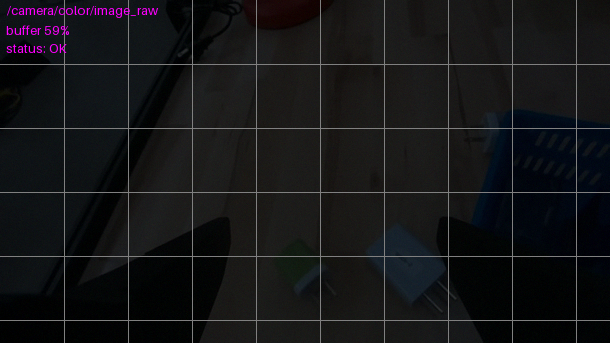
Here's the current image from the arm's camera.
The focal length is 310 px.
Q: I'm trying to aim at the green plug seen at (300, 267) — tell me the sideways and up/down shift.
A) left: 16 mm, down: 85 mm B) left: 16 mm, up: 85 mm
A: A
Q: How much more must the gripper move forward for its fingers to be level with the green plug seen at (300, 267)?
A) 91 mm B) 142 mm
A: A
